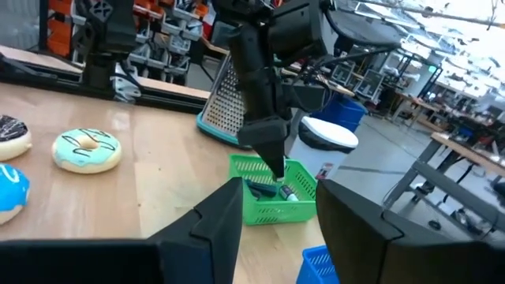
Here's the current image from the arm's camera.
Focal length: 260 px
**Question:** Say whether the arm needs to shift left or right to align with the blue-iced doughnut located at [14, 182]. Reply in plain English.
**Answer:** Left!

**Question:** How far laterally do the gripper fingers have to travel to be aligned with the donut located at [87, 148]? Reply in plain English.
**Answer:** Approximately 23 cm left.

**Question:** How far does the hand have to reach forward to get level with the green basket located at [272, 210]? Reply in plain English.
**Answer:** I'd say 21 cm.

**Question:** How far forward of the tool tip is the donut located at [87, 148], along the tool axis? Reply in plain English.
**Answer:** 22 cm forward.

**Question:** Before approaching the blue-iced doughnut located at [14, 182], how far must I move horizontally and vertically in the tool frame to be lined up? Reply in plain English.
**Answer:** Go 25 cm left and 7 cm down.

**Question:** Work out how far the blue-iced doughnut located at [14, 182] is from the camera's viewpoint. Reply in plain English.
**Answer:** The depth is 25 cm.

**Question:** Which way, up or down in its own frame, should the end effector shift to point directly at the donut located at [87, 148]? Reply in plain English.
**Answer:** The gripper should go down.

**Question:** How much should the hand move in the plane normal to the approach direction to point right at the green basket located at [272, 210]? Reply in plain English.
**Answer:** Move 2 cm right and 16 cm down.

